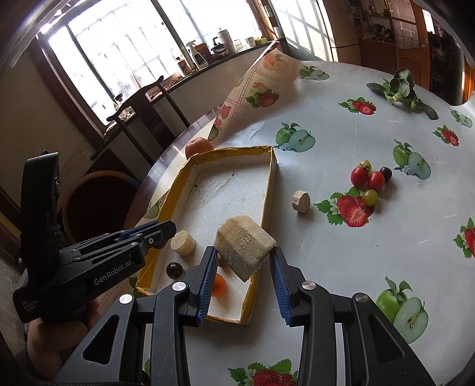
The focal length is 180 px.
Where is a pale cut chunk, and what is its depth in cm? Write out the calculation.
Location: (244, 247)
Edges: (221, 223), (262, 264)
Apparent size = √((262 - 221)² + (264 - 223)²) = 58 px
Physical size ≈ 3.9 cm
Depth = focal length · physical size / apparent size = 180 · 3.9 / 58 = 12.1 cm
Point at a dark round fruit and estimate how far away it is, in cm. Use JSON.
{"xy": [174, 269], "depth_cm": 26.0}
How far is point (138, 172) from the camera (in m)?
1.163
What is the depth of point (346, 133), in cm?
30.6
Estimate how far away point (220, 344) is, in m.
0.188
